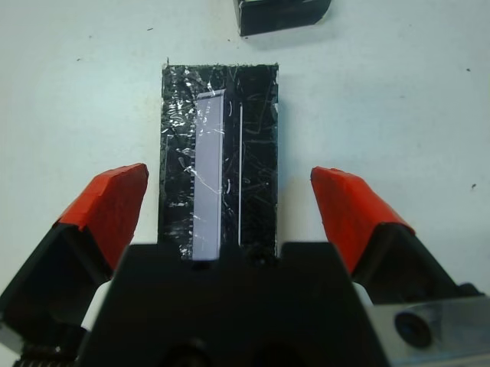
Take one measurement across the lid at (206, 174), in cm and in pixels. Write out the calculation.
True size ≈ 1.3 cm
Opposite edges: (191, 174), (221, 175)
Size in pixels = √((221 − 191)² + (175 − 174)²) = 30 px
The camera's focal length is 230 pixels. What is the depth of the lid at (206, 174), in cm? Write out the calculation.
Depth = focal length × true size ÷ size in pixels = 230 × 1.3 ÷ 30 = 10.0 cm
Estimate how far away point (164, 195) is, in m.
0.100
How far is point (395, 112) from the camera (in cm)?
12.9
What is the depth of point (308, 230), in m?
0.128
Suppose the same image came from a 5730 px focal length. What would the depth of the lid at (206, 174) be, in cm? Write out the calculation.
Depth = focal length × true size ÷ size in pixels = 5730 × 1.3 ÷ 30 = 248.3 cm
